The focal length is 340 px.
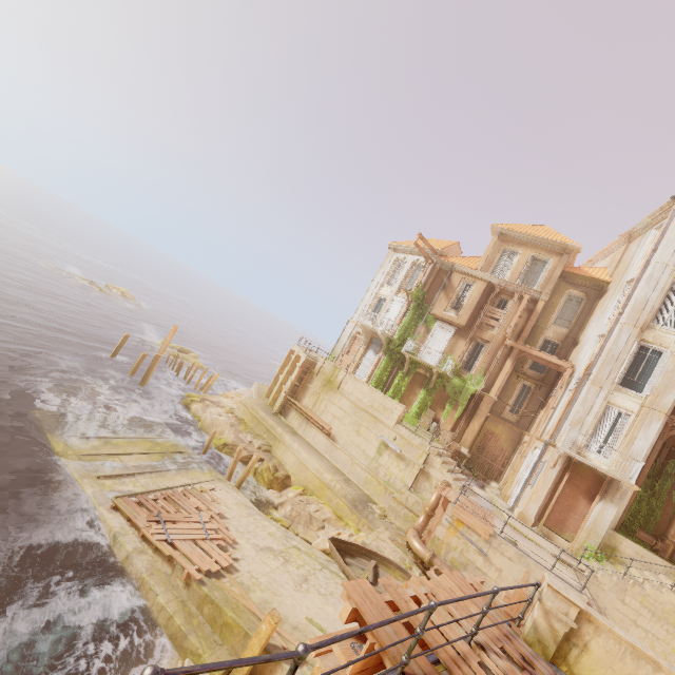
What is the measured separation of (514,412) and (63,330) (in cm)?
3911

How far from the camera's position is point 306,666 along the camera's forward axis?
9211mm

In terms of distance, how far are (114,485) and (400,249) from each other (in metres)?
27.6

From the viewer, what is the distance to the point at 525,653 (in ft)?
18.8

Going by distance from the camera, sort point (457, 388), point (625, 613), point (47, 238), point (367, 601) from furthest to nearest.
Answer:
point (47, 238)
point (457, 388)
point (625, 613)
point (367, 601)

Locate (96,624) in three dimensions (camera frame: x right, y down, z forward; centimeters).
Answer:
(-714, 851, 999)

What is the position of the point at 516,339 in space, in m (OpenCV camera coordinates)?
(12.99, 0.11, 24.53)

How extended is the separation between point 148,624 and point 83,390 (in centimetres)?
1645

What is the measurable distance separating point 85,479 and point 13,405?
25.6 ft

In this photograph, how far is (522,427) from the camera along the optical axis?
24.2 metres

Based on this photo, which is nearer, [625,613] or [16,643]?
[16,643]

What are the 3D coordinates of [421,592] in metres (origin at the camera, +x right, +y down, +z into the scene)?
(1.45, 4.41, 5.85)

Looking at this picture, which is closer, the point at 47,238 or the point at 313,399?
the point at 313,399

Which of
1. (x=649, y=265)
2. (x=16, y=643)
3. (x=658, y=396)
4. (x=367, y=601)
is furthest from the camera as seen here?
(x=649, y=265)

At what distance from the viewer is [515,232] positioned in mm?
26000

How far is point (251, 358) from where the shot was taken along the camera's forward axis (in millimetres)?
69438

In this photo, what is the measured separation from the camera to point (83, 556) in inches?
457

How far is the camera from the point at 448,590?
638 cm

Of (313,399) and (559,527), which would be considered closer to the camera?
(559,527)

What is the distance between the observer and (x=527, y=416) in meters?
22.4

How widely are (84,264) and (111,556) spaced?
79783 mm

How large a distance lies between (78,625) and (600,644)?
42.7ft

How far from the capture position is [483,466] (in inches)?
963
